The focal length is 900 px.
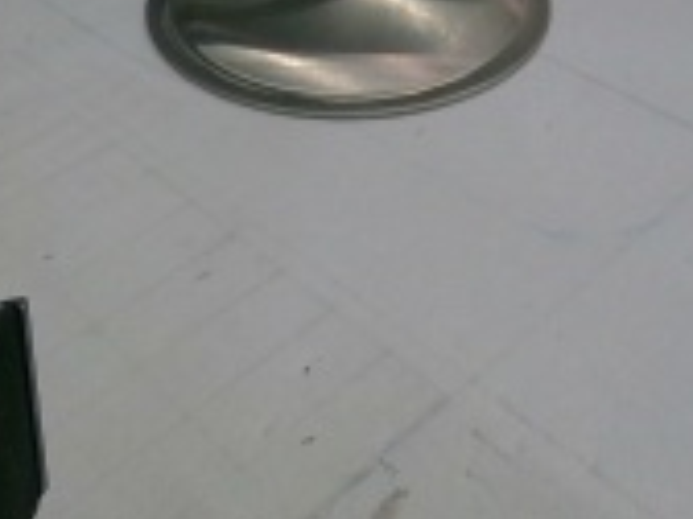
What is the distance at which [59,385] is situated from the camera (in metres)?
0.21

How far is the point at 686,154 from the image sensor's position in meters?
0.28

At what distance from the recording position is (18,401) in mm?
91

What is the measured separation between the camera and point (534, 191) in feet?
0.86

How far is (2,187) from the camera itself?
0.863 feet

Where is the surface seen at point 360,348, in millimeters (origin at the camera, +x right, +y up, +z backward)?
(3, -22, -221)

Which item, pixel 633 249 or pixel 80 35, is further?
pixel 80 35

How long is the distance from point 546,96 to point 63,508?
0.645 ft

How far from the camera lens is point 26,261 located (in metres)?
0.24

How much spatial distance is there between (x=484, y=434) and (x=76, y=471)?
0.09 metres

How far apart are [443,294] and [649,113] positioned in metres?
0.10

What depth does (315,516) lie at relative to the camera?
187 mm

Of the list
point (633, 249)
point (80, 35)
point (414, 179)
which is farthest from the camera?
point (80, 35)

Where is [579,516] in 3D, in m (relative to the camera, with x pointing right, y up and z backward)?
(0.048, -0.054, -0.188)

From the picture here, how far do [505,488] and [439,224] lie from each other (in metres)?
0.08

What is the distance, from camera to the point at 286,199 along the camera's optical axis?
0.852 feet

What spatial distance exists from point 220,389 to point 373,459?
0.133ft

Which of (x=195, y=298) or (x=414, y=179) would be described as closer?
(x=195, y=298)

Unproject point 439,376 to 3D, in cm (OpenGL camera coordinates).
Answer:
(2.2, -2.8, -21.5)

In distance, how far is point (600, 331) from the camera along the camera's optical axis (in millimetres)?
225

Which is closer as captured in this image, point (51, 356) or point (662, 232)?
point (51, 356)

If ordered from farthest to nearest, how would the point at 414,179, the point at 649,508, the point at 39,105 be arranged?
the point at 39,105 > the point at 414,179 > the point at 649,508

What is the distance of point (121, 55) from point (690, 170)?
18.9 centimetres
